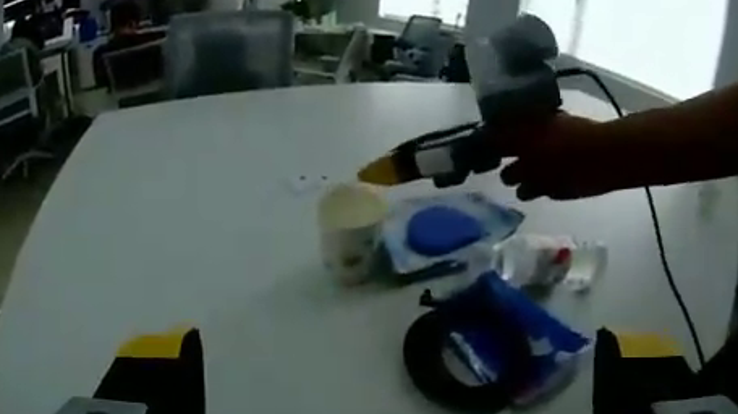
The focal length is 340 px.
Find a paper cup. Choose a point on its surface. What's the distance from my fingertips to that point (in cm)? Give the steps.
Where the fingertips would meet: pixel (409, 301), depth ≈ 12.4 cm
Paper cup: pixel (353, 211), depth ≈ 32.8 cm
Ahead = object depth − fingertip depth = 32.8 − 12.4 = 20.4 cm
Right of the fingertips ≈ -5.8 cm
Down from the fingertips ≈ -1.0 cm
Distance = √(ahead² + right² + down²) = √(20.4² + (-5.8)² + (-1.0)²) = 21.2 cm
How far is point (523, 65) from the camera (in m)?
0.24
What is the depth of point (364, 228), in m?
0.31
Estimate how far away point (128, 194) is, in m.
0.41
